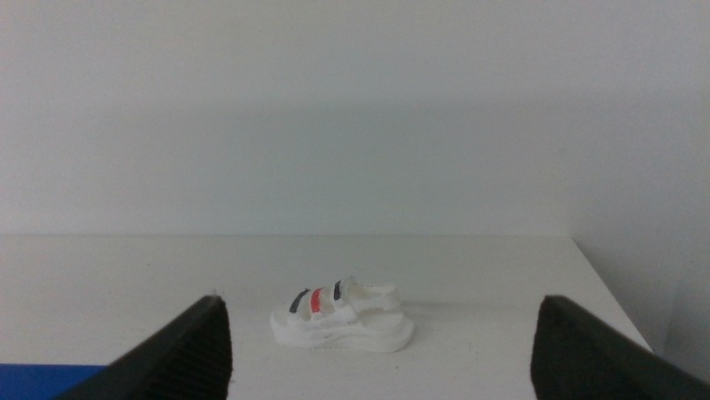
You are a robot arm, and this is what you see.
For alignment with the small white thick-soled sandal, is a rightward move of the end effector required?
No
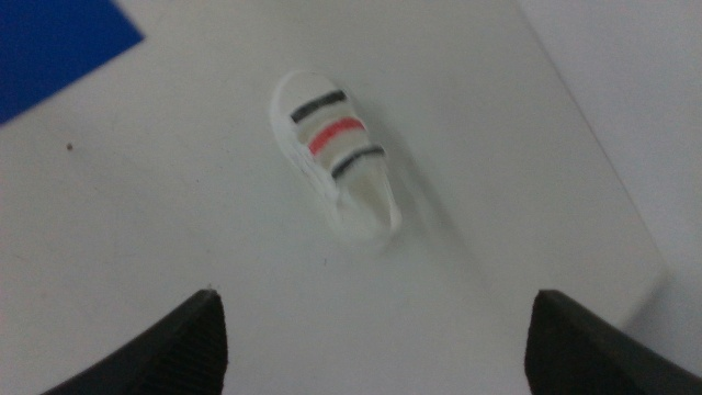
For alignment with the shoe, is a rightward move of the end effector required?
No
